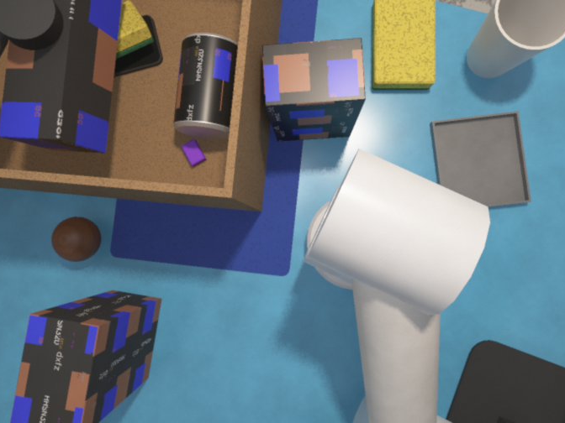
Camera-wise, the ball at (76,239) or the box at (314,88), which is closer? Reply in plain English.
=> It looks like the box is nearer.
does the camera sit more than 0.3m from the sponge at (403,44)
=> yes
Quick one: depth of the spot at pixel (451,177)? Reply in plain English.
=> The spot at pixel (451,177) sits about 0.547m away.
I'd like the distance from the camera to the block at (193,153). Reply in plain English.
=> The depth is 0.556m.
